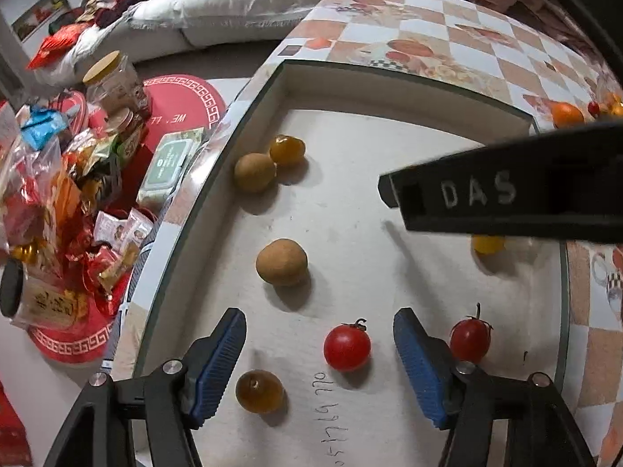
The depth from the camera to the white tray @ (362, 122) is 0.194 m.
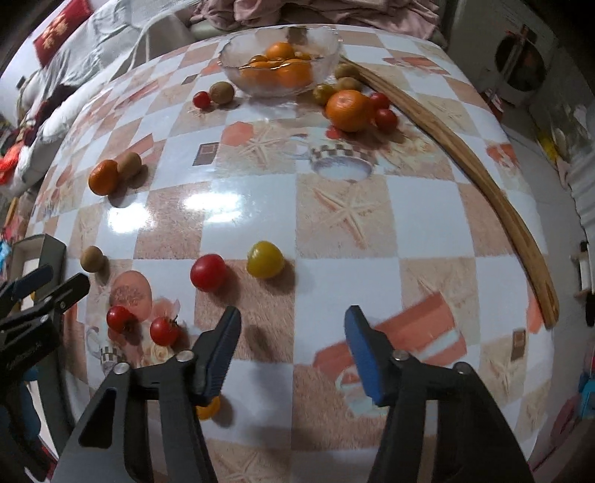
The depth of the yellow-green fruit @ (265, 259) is 0.125 m.
